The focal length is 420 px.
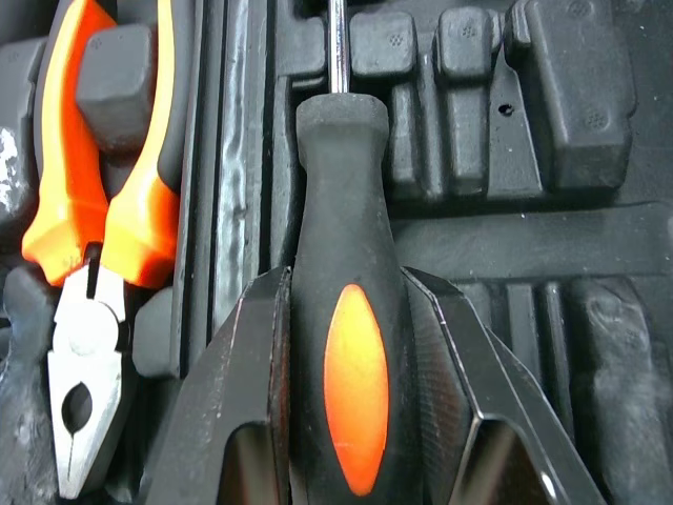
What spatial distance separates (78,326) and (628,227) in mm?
140

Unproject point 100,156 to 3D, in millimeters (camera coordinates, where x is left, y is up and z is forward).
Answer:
(73, 30, 128)

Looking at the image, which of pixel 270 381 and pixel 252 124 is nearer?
pixel 270 381

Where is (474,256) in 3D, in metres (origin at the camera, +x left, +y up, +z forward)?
(-0.036, -0.001, 0.106)

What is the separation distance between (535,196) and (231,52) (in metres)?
0.09

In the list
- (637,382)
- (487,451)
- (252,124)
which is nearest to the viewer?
(487,451)

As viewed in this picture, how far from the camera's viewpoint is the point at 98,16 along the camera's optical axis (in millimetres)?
129

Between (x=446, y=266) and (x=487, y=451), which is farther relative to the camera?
(x=446, y=266)

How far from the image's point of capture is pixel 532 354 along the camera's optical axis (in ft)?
0.32

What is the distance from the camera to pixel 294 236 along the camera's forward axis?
0.351ft

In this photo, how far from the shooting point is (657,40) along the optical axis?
10.4cm

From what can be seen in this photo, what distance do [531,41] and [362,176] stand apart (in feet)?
0.19

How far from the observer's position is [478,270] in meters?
0.10

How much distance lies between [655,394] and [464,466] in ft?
0.17

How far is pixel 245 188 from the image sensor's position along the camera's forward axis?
0.344ft

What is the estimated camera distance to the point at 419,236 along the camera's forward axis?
0.11 metres

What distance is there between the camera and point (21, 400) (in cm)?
10.6

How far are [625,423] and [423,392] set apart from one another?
0.04 metres

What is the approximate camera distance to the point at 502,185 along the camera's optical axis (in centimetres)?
10.4

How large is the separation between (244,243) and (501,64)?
8.2cm

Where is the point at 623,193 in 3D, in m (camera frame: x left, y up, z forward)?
(-0.071, 0.015, 0.101)

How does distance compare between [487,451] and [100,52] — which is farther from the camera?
[100,52]

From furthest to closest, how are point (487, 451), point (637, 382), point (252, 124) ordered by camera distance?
point (252, 124), point (637, 382), point (487, 451)
